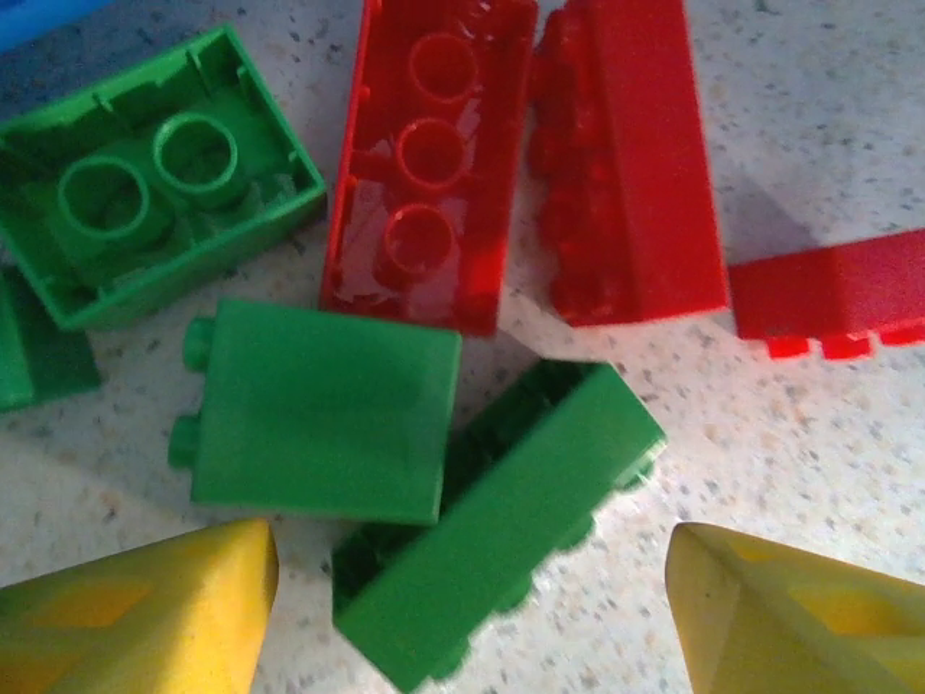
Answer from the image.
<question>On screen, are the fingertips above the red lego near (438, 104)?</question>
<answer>No.</answer>
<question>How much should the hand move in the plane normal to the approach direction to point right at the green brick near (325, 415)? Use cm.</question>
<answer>It's 2.3 cm to the left and 2.3 cm up.</answer>
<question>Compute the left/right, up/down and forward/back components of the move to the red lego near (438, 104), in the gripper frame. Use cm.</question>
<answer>Measured from the fingertips in the gripper's frame, the red lego near (438, 104) lies 0.6 cm to the left, 6.6 cm up and 4.2 cm forward.</answer>
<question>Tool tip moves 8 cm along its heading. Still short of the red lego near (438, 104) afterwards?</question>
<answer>no</answer>
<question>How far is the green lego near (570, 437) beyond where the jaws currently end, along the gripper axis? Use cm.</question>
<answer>Roughly 1.2 cm ahead of the tips.</answer>
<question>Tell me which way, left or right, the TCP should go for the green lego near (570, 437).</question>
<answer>For the green lego near (570, 437), it's right.</answer>
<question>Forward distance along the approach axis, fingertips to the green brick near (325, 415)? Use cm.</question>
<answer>Still 0.6 cm.</answer>
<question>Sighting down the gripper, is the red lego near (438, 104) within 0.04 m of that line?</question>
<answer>no</answer>
